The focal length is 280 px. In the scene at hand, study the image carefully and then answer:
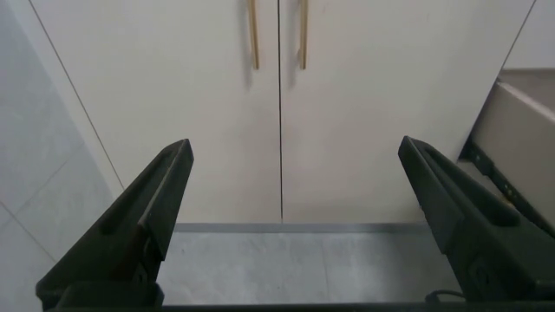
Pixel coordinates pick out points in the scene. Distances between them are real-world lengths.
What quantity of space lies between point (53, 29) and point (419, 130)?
0.689 meters

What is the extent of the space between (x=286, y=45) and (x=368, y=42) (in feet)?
0.451

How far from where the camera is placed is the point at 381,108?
0.537m

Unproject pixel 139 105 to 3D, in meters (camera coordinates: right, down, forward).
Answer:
(-0.264, -0.111, 0.537)

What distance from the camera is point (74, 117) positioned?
0.555 m

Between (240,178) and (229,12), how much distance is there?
13.78 inches

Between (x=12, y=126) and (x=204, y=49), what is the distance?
0.332 metres

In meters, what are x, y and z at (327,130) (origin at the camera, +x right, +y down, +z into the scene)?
(0.105, -0.065, 0.569)

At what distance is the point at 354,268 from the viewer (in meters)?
0.753

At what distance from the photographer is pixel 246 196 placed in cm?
68.6

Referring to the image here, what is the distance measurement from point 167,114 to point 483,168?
0.629m

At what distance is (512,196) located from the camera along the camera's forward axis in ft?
1.545

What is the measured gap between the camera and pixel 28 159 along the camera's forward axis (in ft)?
1.538

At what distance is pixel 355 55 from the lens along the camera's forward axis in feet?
1.556

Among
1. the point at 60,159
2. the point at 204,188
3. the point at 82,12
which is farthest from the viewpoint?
the point at 204,188

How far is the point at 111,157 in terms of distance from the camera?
2.016ft

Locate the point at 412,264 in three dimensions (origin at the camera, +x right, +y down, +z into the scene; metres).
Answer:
(0.373, 0.278, 0.756)

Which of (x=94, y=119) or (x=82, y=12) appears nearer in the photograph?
(x=82, y=12)

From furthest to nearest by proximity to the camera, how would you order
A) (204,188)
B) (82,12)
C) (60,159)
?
(204,188) → (60,159) → (82,12)

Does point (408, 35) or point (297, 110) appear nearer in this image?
point (408, 35)

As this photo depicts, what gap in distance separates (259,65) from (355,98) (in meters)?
0.189

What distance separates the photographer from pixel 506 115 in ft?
1.573
